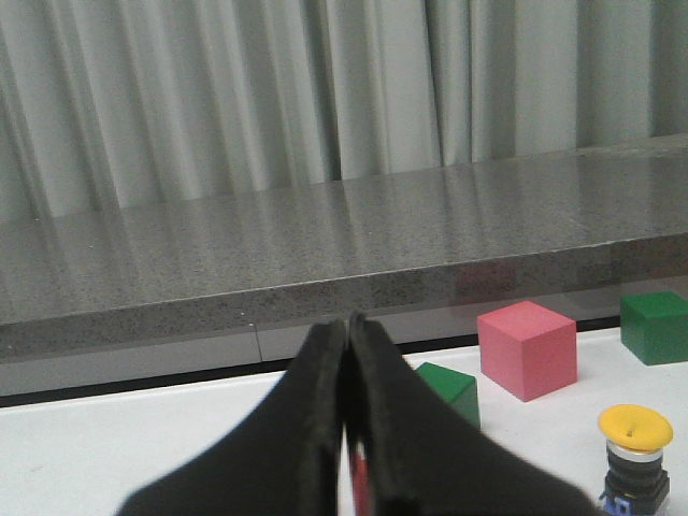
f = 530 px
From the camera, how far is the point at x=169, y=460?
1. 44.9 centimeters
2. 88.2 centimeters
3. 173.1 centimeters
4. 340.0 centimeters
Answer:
1
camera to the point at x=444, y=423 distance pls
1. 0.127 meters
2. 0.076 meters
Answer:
2
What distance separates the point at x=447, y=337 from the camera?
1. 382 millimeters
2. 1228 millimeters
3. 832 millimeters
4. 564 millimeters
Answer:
4
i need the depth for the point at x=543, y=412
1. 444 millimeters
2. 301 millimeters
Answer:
1
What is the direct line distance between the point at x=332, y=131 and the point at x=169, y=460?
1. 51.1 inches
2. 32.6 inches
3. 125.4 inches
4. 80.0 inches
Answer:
2
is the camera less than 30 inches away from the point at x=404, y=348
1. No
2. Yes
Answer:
2
